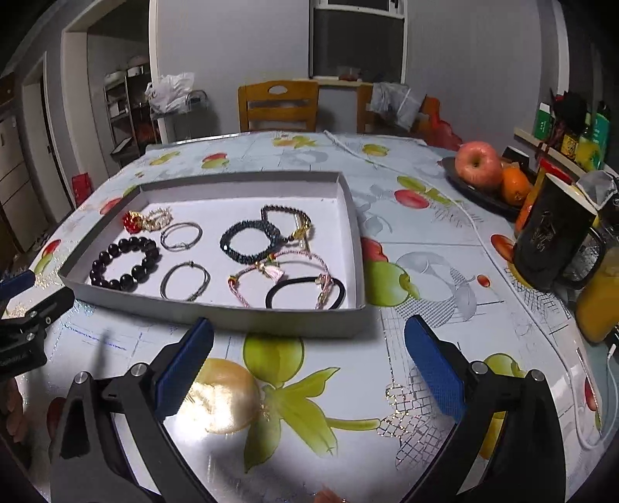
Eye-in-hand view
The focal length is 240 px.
Is it the spot at pixel [273, 349] or the spot at pixel [261, 97] that's closer to the camera? Use a full sentence.
The spot at pixel [273, 349] and the spot at pixel [261, 97] differ in depth, and the closer of them is the spot at pixel [273, 349].
In the actual world, the spot at pixel [261, 97] is how far from the spot at pixel [502, 172]? Give it in cm. Use a full sentence.
In the real scene, the spot at pixel [261, 97] and the spot at pixel [502, 172] are separated by 112.6 cm, point to point.
Is the spot at pixel [471, 238] set back farther from the camera than the spot at pixel [289, 392]? Reply YES or NO.
YES
